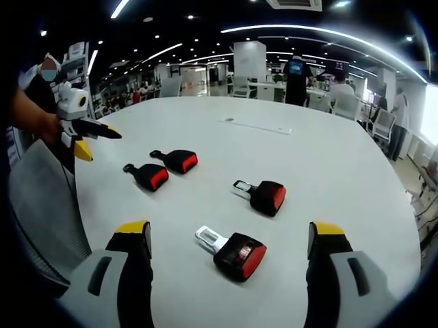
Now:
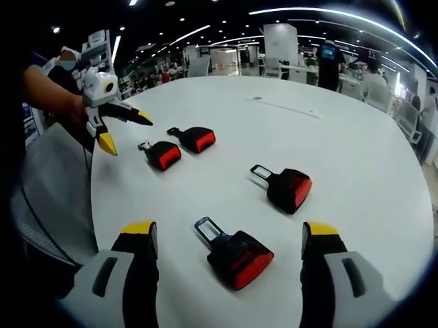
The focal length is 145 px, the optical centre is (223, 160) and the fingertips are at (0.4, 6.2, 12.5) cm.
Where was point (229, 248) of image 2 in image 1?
[229, 247]
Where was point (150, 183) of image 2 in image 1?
[142, 203]
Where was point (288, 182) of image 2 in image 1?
[266, 192]
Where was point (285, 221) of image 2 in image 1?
[269, 222]
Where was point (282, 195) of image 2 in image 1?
[263, 203]
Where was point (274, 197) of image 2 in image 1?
[256, 204]
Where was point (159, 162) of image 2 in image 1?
[150, 184]
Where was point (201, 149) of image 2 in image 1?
[186, 170]
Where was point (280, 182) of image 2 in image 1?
[260, 192]
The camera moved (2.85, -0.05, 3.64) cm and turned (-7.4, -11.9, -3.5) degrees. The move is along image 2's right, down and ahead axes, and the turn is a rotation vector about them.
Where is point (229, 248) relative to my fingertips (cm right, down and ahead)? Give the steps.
In image 1: (229, 247)
Lens distortion: large, but it mostly cancels out here
Corrected for the turn = (229, 247) rotated by (7.4, 11.9, 3.5) degrees = (254, 226)
Disparity in x = 254 - 229 = 25 px
Pixels from centre = 254 - 223 = 31 px
Depth = (focal length * move right - pixels from centre * move ahead) / disparity = (145 * 2.85 - 31 * 3.64) / 25 = (413.25 - 112.84) / 25 = 300.41 / 25 = 12.0 cm
Right of the camera ~ 0.6 cm
Down from the camera ~ 8.4 cm
Offset = (right, down, depth) - fingertips = (0.6, 8.4, 12.0) - (0.4, 6.2, 12.5) = (0.2, 2.2, -0.5) cm
Between the fingers? no
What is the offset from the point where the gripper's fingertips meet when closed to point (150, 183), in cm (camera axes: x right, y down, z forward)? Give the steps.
In image 1: (142, 203)
Lens distortion: too large to triangulate
Depth by eye ~ 23.8 cm
Right of the camera ~ -13.3 cm
Down from the camera ~ 4.2 cm
Offset = (right, down, depth) - fingertips = (-13.3, 4.2, 23.8) - (0.4, 6.2, 12.5) = (-13.7, -2.0, 11.3) cm
Between the fingers? no
